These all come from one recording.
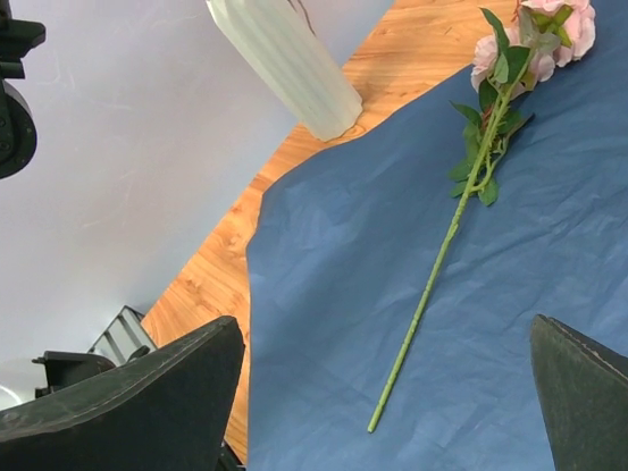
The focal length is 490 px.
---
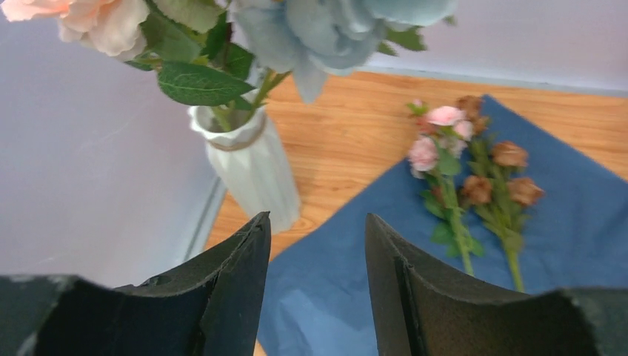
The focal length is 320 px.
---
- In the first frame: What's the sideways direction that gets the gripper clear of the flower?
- Left.
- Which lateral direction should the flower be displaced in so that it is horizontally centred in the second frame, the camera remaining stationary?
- Left.
